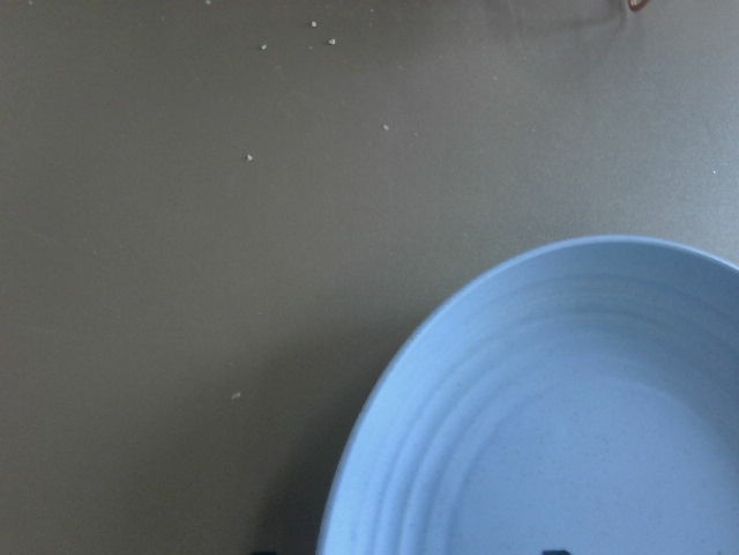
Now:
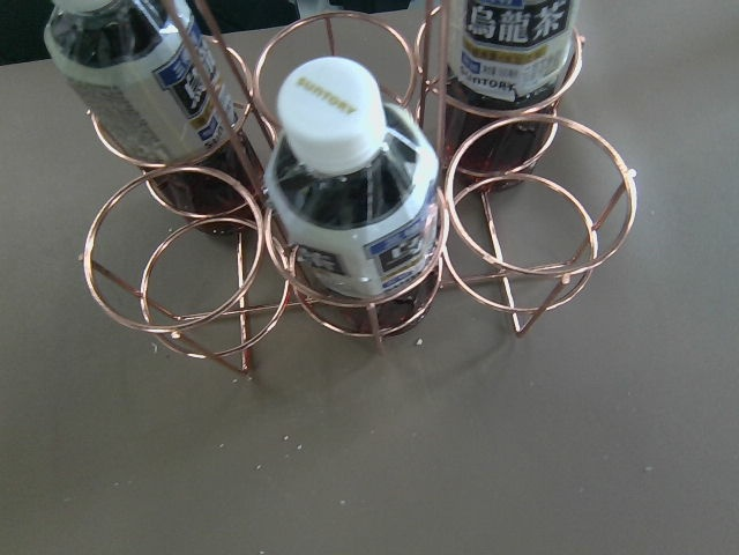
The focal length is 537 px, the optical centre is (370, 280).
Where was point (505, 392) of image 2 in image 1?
[611, 70]
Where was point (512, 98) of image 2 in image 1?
out of view
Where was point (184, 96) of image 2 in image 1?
out of view
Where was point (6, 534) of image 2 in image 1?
out of view
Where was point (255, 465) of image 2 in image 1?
[264, 42]
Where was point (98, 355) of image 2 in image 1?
out of view
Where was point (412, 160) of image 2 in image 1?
out of view
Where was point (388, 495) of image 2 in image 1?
[455, 136]
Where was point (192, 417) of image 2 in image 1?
out of view
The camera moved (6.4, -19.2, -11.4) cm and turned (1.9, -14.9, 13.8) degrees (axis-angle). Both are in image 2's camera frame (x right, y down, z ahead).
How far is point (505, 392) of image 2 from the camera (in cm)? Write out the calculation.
Match in image 1: (611, 70)
Lens distortion: small
Corrected for the turn = (611, 70) rotated by (-1.9, 14.9, -13.8) degrees = (730, -17)
Parallax in y = -17 - 392 = -409 px
Pixels from centre = -17 - 280 = -297 px
Depth = (focal length * move down - pixels from centre * move ahead) / parallax = (537 * (-19.2) - (-297) * (-11.4)) / (-409) = (-10310.4 - 3385.8) / (-409) = -13696.2 / (-409) = 33.5 cm
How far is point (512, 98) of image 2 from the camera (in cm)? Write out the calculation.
Match in image 1: out of view, so can't triangulate
Estimated depth ~ 28.7 cm
